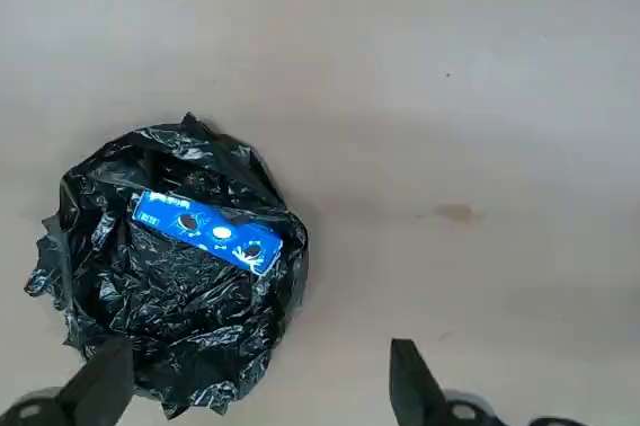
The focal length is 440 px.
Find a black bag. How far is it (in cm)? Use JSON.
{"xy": [203, 320], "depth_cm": 61.4}
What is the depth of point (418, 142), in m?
0.587
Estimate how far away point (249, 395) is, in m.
0.671
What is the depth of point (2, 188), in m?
0.537
